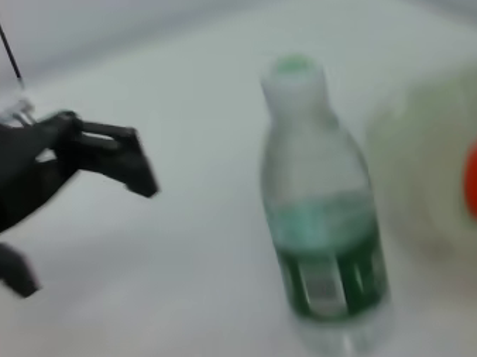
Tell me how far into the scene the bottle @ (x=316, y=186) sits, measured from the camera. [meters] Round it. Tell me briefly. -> From the lens, the bottle @ (x=316, y=186) is about 0.44m away.
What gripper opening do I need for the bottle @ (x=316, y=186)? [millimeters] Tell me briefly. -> A grasp on the bottle @ (x=316, y=186) requires a jaw opening of about 58mm.
